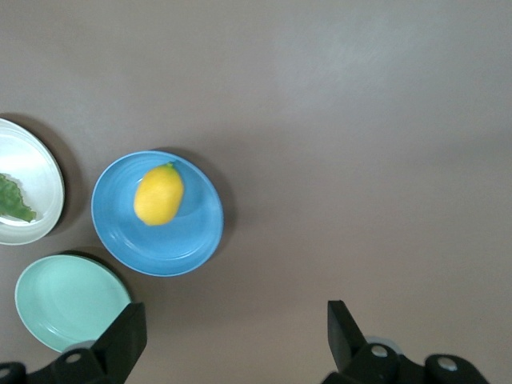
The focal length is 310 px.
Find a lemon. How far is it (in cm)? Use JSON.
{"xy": [158, 195], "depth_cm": 41.6}
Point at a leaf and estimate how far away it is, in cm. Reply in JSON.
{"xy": [13, 206], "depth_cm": 48.2}
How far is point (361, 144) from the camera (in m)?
0.44
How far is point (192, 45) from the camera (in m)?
0.42
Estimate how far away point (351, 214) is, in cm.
46.7
